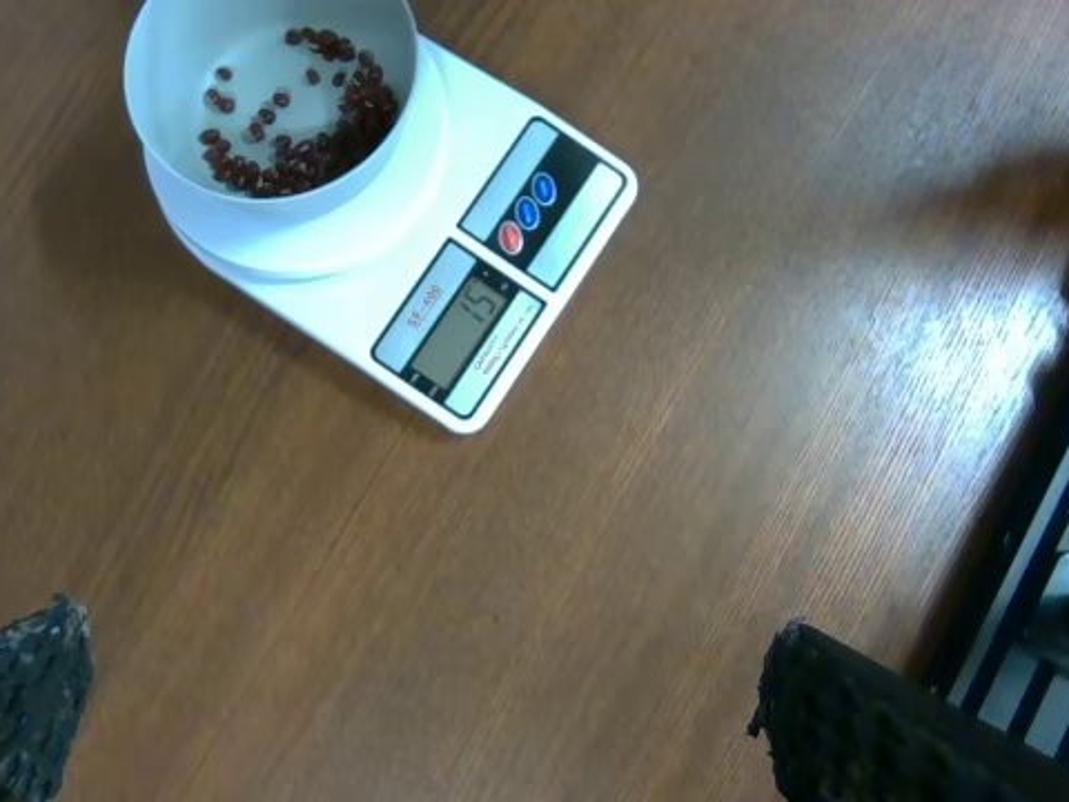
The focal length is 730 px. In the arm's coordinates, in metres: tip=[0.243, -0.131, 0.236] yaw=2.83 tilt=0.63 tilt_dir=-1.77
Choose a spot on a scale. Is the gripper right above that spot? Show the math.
Scale: at (428, 277)
Where the gripper would land: (476, 563)
Offset right in the picture ≈ -0.021 m
Offset up in the picture ≈ 0.131 m
Picture right, in the arm's axes = (cos(yaw), sin(yaw)) = (cos(2.83), sin(2.83)) = (-0.952, 0.307)
Picture up, in the arm's axes = (-sin(yaw), cos(yaw)) = (-0.307, -0.952)
Move = offset right × picture right + offset up × picture up = -0.021 × (-0.952, 0.307) + 0.131 × (-0.307, -0.952) = (-0.020, -0.131) m
New position = tip + move = (0.243, -0.131) + (-0.020, -0.131) = (0.223, -0.262) m
Length of the move = √((-0.020)² + (-0.131)²) = 0.133 m
Lined up (within 0.02 m)? 0.133 ≥ 0.02, so no
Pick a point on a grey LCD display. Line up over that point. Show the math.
Grey LCD display: at (477, 304)
Where the gripper would land: (476, 563)
Offset right in the picture ≈ 0.002 m
Offset up in the picture ≈ 0.119 m
Picture right, in the arm's axes = (cos(yaw), sin(yaw)) = (cos(2.83), sin(2.83)) = (-0.952, 0.307)
Picture up, in the arm's axes = (-sin(yaw), cos(yaw)) = (-0.307, -0.952)
Move = offset right × picture right + offset up × picture up = 0.002 × (-0.952, 0.307) + 0.119 × (-0.307, -0.952) = (-0.038, -0.113) m
New position = tip + move = (0.243, -0.131) + (-0.038, -0.113) = (0.205, -0.244) m
Length of the move = √((-0.038)² + (-0.113)²) = 0.119 m
Lined up already (within 0.02 m)? 0.119 ≥ 0.02, so no
